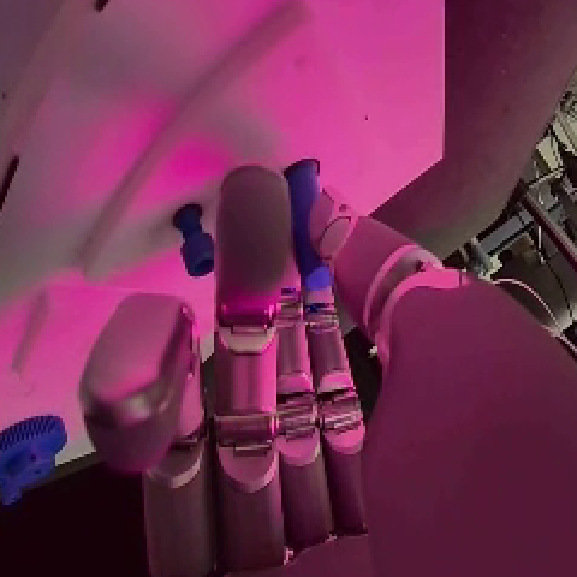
* **camera distance difference the spot at 496,150 vs the spot at 472,63:** 12 cm
* **the spot at 385,167 observed depth:** 19 cm
* **the spot at 159,229 camera distance:** 13 cm
* **3D distance between the spot at 385,167 and the spot at 159,229:** 13 cm
* **depth order the spot at 147,253 vs the spot at 203,13 - farther:** The spot at 147,253
* **distance from camera to the spot at 171,246:** 14 cm
